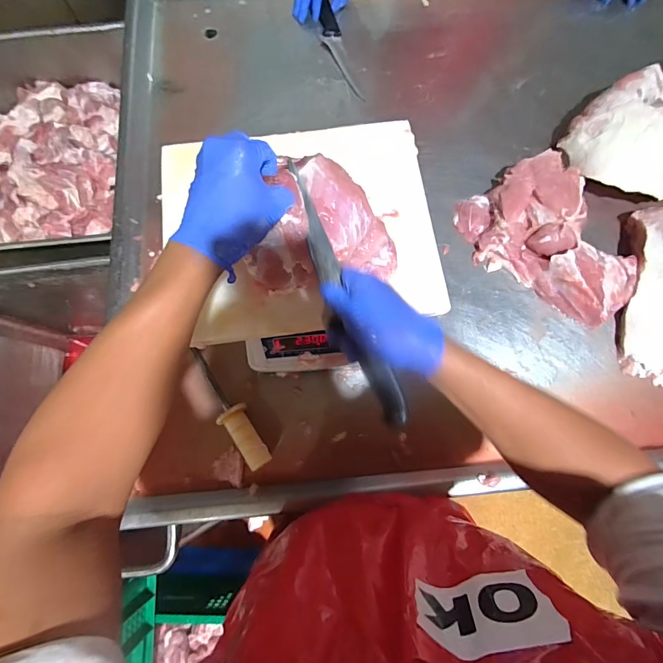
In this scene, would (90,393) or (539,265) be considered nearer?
(90,393)

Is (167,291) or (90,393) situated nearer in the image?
(90,393)

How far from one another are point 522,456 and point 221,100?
2.892 feet

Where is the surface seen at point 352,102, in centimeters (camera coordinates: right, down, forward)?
(4.6, -47.8, 78.5)

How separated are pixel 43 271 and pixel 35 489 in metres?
0.884

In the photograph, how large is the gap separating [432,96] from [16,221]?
1.185 m

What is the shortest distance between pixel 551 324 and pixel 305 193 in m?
0.515

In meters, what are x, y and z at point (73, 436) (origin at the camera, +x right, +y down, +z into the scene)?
(-0.167, 0.068, 0.246)

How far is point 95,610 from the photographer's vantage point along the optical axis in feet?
0.667

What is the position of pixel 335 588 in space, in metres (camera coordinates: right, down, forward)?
(0.004, 0.195, 0.276)

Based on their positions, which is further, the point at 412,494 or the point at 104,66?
the point at 104,66

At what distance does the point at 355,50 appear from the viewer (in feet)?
3.611

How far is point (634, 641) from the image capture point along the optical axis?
17.8cm

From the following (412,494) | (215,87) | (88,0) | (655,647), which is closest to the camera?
(655,647)

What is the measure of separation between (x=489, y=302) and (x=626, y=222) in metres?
0.331

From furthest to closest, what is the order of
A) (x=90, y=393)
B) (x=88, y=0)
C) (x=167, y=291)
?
(x=88, y=0), (x=167, y=291), (x=90, y=393)

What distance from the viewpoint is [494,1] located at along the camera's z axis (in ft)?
3.032

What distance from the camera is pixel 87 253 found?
1.005 meters

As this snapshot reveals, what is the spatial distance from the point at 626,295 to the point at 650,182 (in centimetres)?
21.9

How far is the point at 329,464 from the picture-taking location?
1.994ft

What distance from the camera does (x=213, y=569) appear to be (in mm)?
1139

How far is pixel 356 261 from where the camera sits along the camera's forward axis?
454 mm

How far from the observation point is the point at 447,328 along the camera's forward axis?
66.4 cm
